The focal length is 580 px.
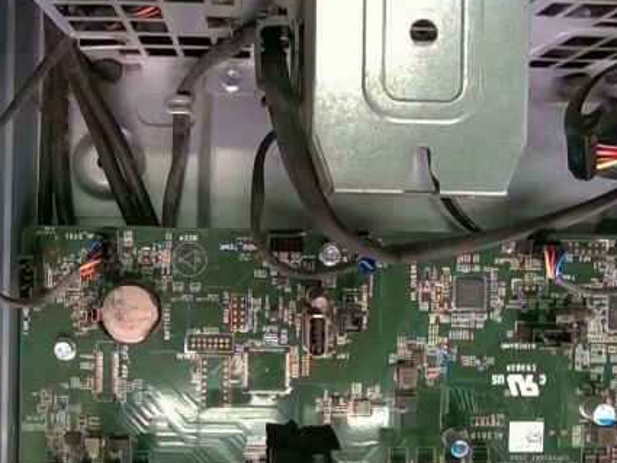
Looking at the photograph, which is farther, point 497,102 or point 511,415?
point 511,415

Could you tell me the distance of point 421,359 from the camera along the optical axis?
21.2 cm

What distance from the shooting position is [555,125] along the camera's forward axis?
23.1 centimetres

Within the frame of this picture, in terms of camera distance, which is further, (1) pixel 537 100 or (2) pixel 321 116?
(1) pixel 537 100

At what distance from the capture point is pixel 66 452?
0.20 metres

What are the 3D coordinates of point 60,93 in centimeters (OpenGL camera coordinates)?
(-9.4, 5.2, -20.9)

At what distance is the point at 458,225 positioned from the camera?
0.741ft

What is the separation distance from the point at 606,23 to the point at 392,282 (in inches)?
4.13

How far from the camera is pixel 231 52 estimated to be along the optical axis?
0.603 ft

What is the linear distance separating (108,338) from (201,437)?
0.159ft

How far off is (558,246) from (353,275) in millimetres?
69

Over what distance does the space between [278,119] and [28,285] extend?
114 millimetres

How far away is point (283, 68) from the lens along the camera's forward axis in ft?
0.45

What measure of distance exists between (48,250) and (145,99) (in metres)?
0.07

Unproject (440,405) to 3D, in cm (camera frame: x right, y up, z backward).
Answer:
(4.8, -6.3, -21.3)

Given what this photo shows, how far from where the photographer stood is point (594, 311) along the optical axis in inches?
8.63

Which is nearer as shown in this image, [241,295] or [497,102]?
[497,102]

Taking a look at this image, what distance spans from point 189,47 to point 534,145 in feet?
0.45

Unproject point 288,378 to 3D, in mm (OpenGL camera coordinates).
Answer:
(-8, -53, -207)

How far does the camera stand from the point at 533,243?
204 mm

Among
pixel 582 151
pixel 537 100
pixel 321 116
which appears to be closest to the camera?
pixel 321 116

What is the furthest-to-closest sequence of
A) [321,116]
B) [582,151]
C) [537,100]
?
1. [537,100]
2. [582,151]
3. [321,116]

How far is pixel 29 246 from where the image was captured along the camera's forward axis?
195 millimetres
